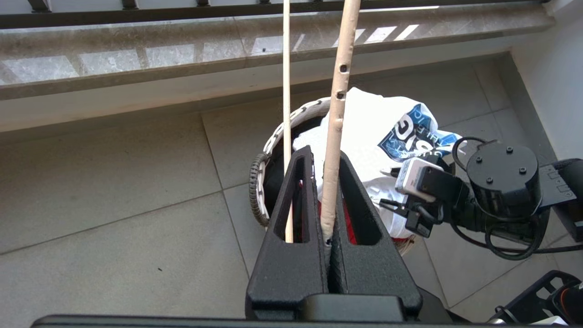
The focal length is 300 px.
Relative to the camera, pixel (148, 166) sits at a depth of 80.2 centimetres.
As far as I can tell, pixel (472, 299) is 107.6 centimetres from the camera.
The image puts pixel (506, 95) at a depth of 137.0 centimetres.
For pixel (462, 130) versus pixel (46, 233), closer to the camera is pixel (46, 233).
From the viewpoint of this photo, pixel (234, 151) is 88.9 centimetres away.
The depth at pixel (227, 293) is 80.4 centimetres.
